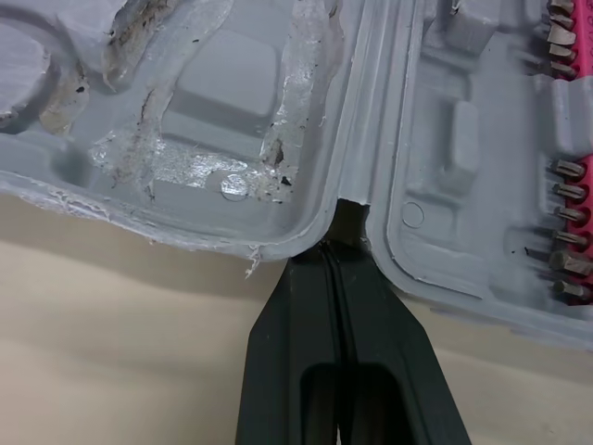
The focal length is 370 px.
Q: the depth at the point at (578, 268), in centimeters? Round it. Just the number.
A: 11
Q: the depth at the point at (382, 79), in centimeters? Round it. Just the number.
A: 10
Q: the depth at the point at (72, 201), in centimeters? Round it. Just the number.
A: 7
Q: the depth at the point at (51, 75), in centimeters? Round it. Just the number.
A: 9
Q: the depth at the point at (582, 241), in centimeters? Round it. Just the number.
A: 11
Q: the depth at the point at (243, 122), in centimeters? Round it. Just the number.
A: 11
